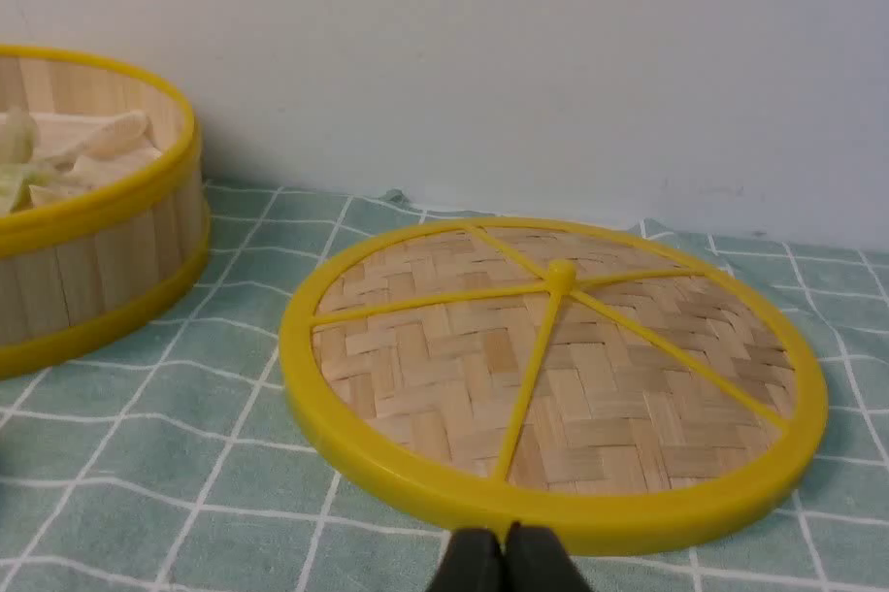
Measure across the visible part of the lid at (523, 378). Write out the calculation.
Actual size ≈ 24.7 cm
Endpoints: (280, 329), (821, 438)
Size in pixels = √((821 - 280)² + (438 - 329)²) = 552 px
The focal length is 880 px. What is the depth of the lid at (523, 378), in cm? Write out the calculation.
Distance from the camera = focal length × actual size / size in pixels = 880 × 24.7 / 552 = 39.4 cm
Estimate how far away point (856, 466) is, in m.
0.391
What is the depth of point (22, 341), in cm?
38.6
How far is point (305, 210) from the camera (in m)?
0.549
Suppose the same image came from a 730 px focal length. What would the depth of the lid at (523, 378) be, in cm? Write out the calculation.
Distance from the camera = focal length × actual size / size in pixels = 730 × 24.7 / 552 = 32.7 cm
